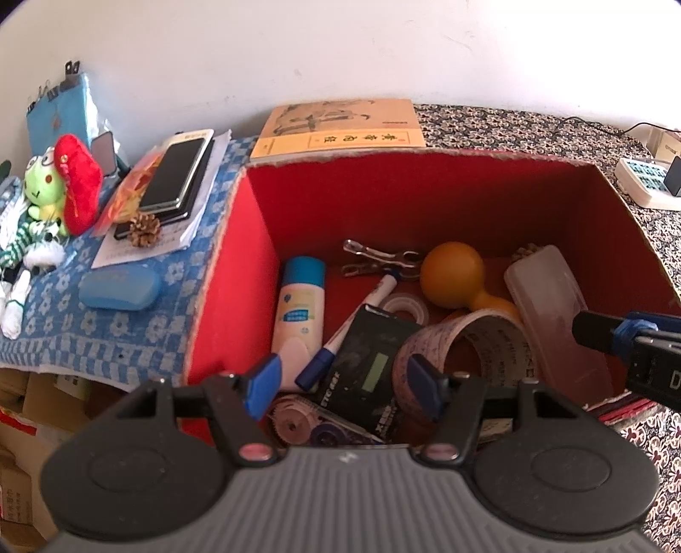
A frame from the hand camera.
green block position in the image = Not in view
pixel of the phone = (176, 175)
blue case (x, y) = (118, 289)
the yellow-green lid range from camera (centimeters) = Not in frame
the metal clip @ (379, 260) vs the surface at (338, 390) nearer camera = surface at (338, 390)
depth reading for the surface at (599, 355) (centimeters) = 18.6
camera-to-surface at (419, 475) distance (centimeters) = 5.4
